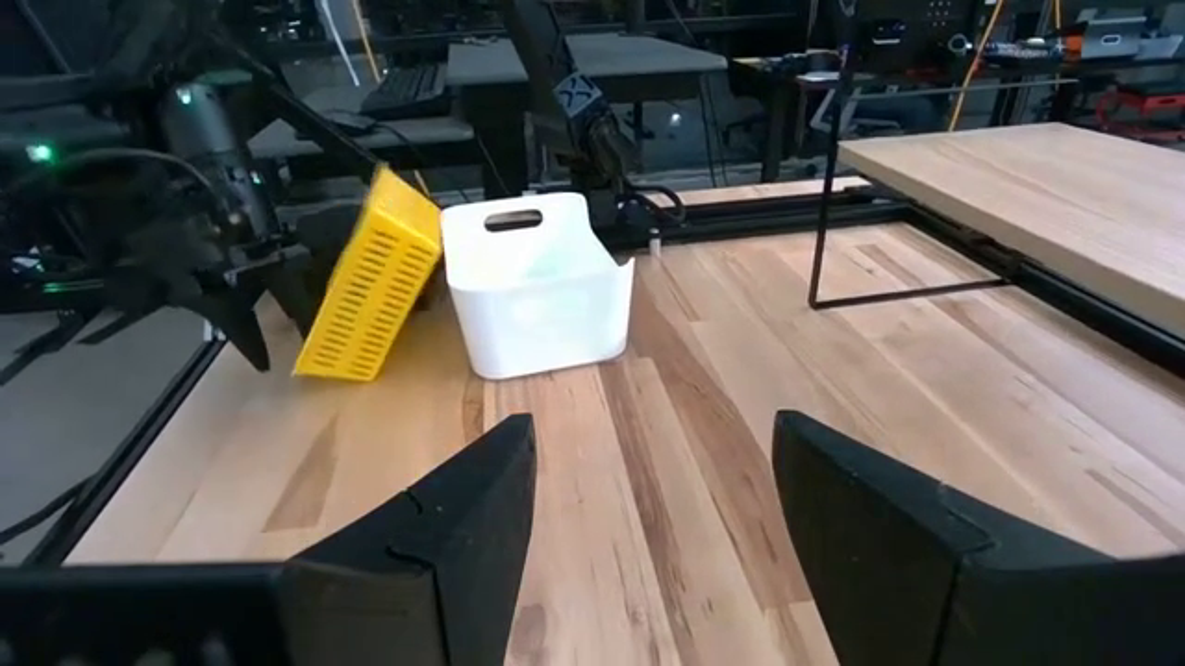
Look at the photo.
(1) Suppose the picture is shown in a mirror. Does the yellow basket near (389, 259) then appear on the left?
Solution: no
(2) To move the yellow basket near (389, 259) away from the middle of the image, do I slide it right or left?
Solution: left
